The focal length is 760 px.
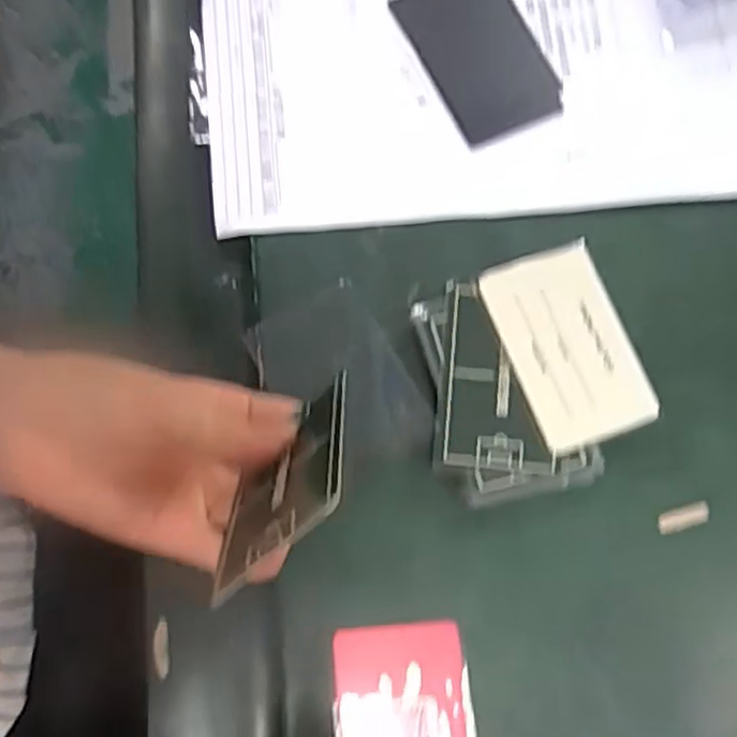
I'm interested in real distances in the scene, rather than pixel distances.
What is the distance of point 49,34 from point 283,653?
1257 millimetres

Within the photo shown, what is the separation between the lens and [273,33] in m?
0.387

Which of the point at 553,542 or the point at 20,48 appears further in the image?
the point at 20,48

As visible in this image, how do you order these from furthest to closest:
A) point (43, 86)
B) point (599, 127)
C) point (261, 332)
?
point (43, 86), point (599, 127), point (261, 332)

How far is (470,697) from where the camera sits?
1.040 ft

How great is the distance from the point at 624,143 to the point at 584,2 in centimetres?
8.0

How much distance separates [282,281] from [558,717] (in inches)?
8.93

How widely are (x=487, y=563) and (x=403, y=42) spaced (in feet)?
0.865

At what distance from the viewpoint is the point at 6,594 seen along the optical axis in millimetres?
308

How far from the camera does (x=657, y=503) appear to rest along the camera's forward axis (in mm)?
348

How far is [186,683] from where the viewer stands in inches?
12.80

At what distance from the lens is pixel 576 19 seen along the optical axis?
1.327 ft

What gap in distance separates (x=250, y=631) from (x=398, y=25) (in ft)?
1.021

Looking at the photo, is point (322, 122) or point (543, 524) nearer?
point (543, 524)

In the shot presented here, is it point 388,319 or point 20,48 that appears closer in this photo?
point 388,319

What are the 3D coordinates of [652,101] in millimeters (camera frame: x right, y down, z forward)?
(142, -133, 399)

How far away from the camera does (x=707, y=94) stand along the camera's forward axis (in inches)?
15.69

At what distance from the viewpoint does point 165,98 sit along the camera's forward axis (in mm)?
392

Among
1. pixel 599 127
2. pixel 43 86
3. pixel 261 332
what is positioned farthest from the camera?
pixel 43 86

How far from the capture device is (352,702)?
31.2 cm

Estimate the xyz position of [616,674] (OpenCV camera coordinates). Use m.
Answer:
(0.105, 0.130, 0.322)

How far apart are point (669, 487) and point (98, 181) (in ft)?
3.550

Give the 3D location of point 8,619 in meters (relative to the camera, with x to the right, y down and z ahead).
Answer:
(-0.155, 0.108, 0.309)
